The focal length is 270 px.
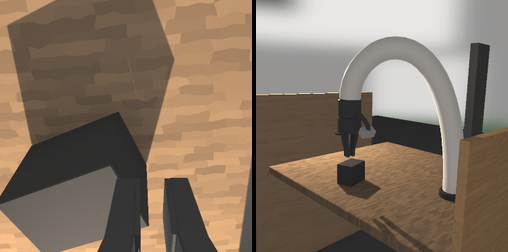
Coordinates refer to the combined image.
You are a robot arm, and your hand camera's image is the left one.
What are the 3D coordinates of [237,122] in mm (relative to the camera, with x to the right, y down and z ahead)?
(98, -3, 228)

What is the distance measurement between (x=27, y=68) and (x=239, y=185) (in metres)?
0.22

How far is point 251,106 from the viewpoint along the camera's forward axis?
0.719ft

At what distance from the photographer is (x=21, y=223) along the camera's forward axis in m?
0.19

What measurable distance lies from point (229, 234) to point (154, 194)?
0.353ft

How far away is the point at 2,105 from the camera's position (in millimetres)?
229

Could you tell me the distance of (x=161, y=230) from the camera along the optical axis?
0.30m

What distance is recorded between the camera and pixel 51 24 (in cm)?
19.4

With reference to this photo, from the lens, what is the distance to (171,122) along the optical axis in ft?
0.76

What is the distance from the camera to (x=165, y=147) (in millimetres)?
244

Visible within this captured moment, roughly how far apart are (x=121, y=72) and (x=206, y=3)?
0.257 feet

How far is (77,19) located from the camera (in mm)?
192

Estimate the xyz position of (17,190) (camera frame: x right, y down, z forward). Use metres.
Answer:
(-0.076, 0.045, 0.188)

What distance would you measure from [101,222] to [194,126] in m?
0.11
